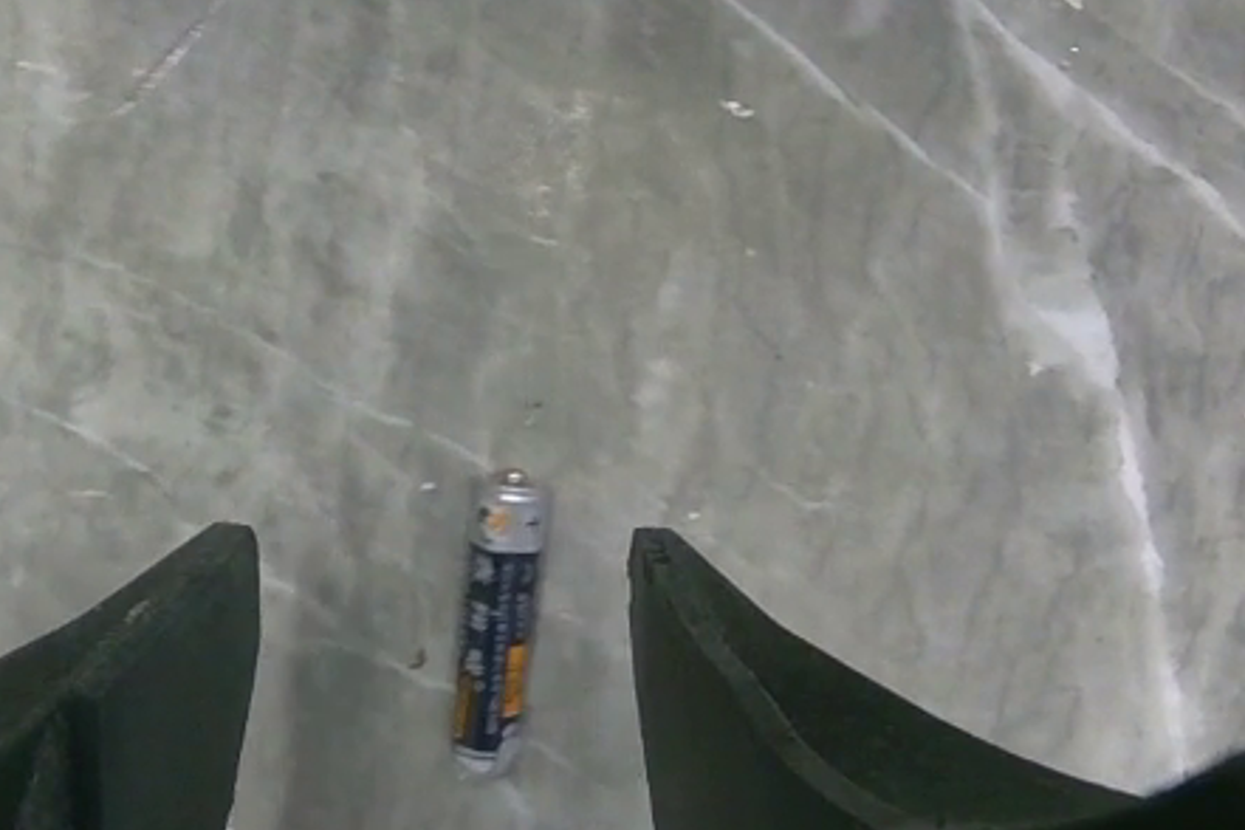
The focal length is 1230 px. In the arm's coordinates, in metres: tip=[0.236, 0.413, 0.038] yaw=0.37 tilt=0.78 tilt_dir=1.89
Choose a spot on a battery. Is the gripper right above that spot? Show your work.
Battery: pixel (515, 503)
Where the gripper would land: (434, 519)
Gap right in the image ≈ 0.011 m
Gap up in the image ≈ 0.004 m
Image right, in the arm's axes = (cos(yaw), sin(yaw)) = (cos(0.37), sin(0.37)) = (0.932, 0.362)
Image up, in the arm's axes = (-sin(yaw), cos(yaw)) = (-0.362, 0.932)
Move = gap right × image right + gap up × image up = 0.011 × (0.932, 0.362) + 0.004 × (-0.362, 0.932) = (0.009, 0.008) m
New position = tip + move = (0.236, 0.413) + (0.009, 0.008) = (0.245, 0.421) m
Distance to move = √(0.009² + 0.008²) = 0.012 m
Lined up (within 0.02 m)? 0.012 < 0.02, so yes
